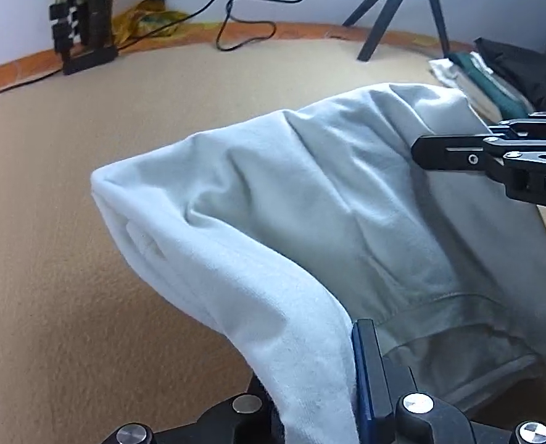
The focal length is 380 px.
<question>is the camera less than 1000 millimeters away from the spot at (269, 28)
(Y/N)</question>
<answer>Y</answer>
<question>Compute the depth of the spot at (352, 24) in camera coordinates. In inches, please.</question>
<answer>about 20.7 inches</answer>
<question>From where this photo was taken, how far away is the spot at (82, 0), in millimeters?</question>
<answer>about 344 millimeters</answer>
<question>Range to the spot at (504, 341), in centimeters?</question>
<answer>about 16.4 centimeters</answer>
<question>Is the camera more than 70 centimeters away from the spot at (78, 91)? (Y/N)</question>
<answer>N</answer>
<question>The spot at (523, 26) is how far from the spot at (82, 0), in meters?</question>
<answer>about 0.790 meters</answer>
